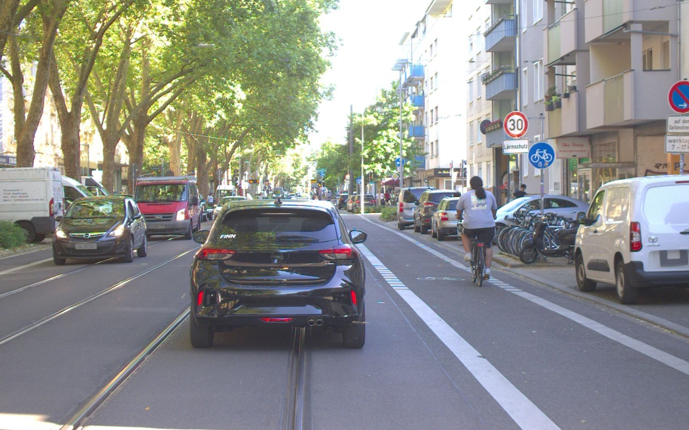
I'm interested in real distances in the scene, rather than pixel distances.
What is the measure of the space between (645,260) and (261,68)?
56594mm

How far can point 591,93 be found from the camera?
147ft

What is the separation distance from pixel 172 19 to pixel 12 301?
4877 centimetres

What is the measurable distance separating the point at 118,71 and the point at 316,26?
462 inches

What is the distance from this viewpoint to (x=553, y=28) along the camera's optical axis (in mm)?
58422

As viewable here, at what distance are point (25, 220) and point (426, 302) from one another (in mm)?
24816

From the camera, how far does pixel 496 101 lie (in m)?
78.6

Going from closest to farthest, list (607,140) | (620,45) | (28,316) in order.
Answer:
1. (28,316)
2. (620,45)
3. (607,140)

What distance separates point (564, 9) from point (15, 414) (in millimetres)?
43526

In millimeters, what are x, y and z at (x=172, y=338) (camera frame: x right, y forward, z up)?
(-1800, 13786, -1283)

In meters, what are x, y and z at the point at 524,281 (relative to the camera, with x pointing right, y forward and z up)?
(3.26, 23.81, -1.19)

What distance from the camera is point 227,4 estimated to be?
58.1 meters

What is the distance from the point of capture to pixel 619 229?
764 inches

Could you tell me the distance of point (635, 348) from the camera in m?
13.4

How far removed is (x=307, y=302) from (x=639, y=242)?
25.3 feet

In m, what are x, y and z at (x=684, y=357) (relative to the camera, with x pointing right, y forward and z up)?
(3.25, 12.64, -1.36)

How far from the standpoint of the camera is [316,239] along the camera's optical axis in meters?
12.1

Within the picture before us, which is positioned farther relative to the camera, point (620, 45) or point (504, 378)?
point (620, 45)

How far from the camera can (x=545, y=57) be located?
57.1 meters

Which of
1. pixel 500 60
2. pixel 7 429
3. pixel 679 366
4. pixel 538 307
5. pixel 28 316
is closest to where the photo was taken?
pixel 7 429

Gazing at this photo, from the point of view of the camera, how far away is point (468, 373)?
1141 centimetres

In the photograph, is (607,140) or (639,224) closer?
(639,224)
